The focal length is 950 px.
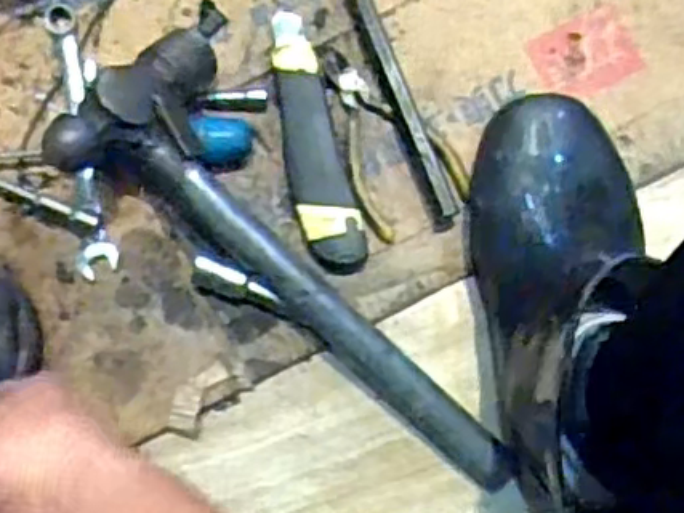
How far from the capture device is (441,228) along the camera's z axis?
59.7 cm

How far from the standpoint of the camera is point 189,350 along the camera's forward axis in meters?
0.60

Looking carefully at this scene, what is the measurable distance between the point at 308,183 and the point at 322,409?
0.14m

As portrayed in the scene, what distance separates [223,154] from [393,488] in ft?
0.75

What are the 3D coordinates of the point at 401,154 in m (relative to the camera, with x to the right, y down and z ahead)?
(0.037, -0.064, 0.603)

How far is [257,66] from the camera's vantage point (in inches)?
23.99

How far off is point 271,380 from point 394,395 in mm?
80

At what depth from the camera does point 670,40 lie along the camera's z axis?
0.60 meters

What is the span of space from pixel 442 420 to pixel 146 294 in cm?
20.0

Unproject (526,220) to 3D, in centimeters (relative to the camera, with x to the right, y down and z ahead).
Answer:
(10.6, -2.1, 55.0)

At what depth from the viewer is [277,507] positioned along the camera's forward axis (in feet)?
1.94

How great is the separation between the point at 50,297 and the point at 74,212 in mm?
60

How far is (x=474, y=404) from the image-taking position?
0.59 meters

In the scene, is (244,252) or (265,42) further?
(265,42)

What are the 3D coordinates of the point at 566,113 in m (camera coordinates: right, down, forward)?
(0.135, -0.086, 0.573)

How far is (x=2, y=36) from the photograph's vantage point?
0.63 m

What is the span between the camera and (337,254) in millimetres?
583

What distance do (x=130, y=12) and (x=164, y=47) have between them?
0.203 feet

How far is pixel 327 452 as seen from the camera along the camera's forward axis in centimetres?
59.2
